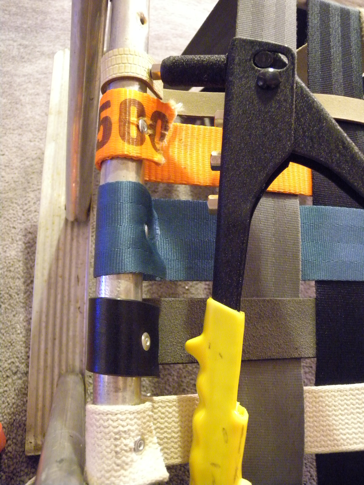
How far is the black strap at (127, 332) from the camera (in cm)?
20.8
